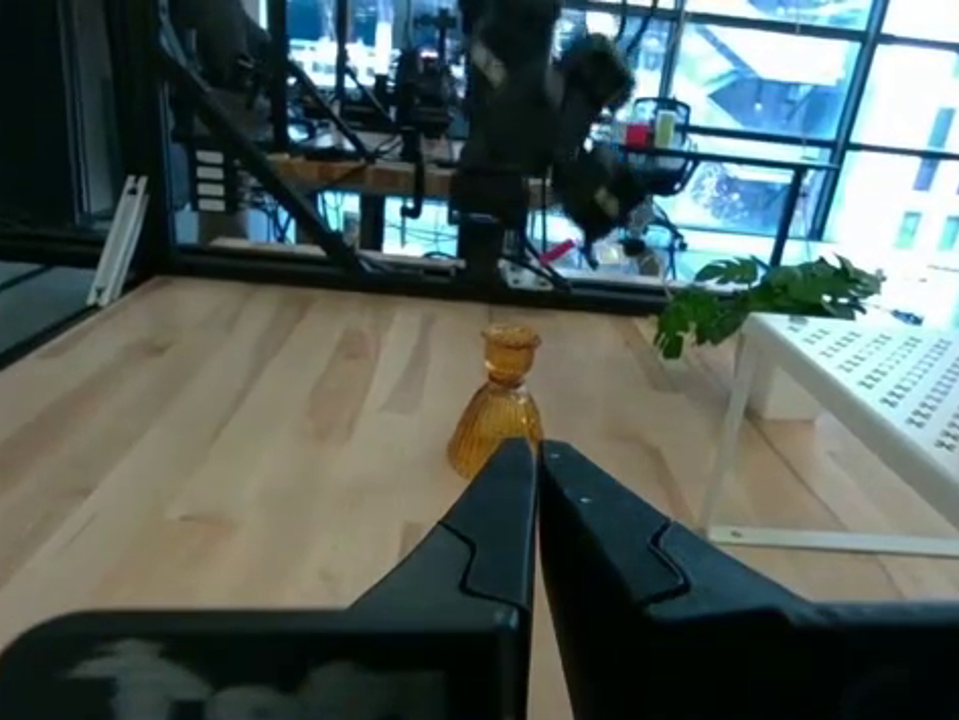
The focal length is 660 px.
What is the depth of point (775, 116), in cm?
343.8
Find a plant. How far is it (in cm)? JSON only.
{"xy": [820, 286], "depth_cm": 48.9}
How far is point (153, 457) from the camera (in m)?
0.414
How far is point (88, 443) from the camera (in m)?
0.421
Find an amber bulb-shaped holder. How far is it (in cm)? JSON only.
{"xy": [499, 416], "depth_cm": 42.7}
